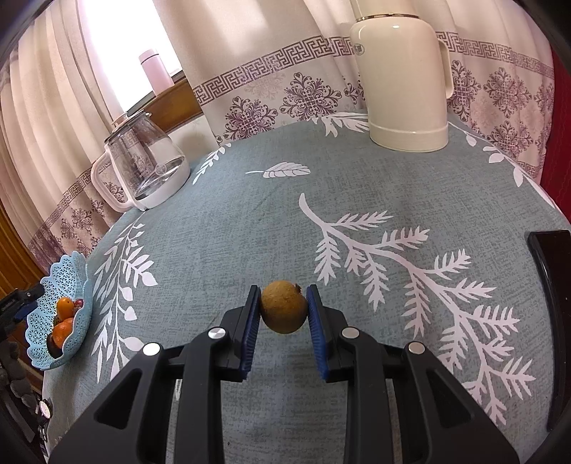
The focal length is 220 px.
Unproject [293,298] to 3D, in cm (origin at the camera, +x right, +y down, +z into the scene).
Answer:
(0.5, 3.1, 10.7)

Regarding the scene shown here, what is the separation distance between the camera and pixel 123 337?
0.171 meters

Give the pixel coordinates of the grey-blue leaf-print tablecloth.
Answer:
(357, 178)

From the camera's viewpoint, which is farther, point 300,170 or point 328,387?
point 300,170

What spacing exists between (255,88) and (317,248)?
17.37 inches

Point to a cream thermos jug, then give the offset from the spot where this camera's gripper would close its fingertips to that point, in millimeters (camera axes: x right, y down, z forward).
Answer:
[407, 82], offset (141, -212, 48)

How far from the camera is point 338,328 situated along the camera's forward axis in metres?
0.080

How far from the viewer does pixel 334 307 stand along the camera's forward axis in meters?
0.134

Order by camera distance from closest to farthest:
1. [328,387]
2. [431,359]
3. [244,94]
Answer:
1. [431,359]
2. [328,387]
3. [244,94]

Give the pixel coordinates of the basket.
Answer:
[71, 271]

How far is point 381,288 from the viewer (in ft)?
0.428

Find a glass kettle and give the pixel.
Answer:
(143, 164)

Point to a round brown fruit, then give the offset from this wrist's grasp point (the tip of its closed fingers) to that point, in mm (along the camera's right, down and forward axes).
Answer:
(284,312), offset (-1, 2, -24)

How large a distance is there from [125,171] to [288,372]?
45.3 cm

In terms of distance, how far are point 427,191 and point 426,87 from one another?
0.135 meters

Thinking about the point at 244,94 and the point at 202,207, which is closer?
the point at 202,207

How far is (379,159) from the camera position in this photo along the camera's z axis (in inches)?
9.39

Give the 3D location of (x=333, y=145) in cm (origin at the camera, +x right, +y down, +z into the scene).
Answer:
(7.4, -13.4, 30.0)

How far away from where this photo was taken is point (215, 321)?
0.157 m

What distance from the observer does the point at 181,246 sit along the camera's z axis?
0.802 feet

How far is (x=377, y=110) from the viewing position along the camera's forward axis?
0.235 m

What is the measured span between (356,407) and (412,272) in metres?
0.111
